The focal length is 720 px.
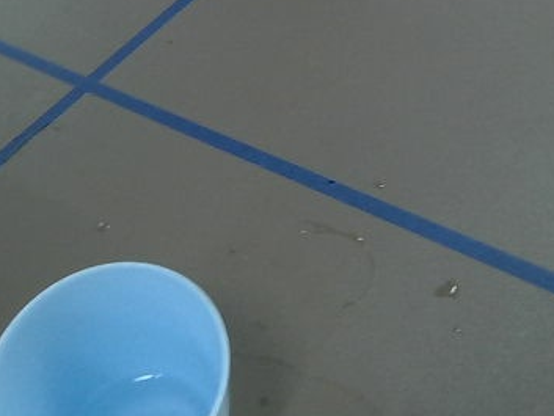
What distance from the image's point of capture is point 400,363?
0.305 metres

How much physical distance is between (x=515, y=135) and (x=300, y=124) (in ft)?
0.357

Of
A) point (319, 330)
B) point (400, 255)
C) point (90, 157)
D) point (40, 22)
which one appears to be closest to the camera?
point (319, 330)

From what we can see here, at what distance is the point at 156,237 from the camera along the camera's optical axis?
35.3cm

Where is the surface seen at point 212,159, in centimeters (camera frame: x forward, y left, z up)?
(38.4, 3.4, 2.6)

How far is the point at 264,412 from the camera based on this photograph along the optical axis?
0.964ft

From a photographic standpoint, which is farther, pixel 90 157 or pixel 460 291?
pixel 90 157

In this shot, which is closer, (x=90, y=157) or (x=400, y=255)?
(x=400, y=255)

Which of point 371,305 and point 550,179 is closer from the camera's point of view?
point 371,305

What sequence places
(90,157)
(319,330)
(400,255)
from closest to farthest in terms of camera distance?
(319,330)
(400,255)
(90,157)

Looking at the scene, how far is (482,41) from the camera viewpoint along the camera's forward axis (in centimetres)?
43.0

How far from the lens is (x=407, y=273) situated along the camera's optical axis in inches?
13.05

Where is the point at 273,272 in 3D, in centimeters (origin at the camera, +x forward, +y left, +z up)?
(33.6, 0.2, -2.9)

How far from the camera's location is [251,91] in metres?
0.417

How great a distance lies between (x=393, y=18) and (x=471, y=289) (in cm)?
19.8

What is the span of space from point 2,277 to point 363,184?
18.3cm

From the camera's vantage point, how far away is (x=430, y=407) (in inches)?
11.52

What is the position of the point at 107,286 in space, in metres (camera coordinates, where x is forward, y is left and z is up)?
(0.243, 0.057, -0.027)

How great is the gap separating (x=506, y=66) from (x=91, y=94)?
23.9 cm

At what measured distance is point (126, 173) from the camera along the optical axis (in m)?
0.382

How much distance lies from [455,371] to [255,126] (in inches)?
6.59

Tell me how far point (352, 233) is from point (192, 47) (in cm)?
17.4

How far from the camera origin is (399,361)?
30.5cm
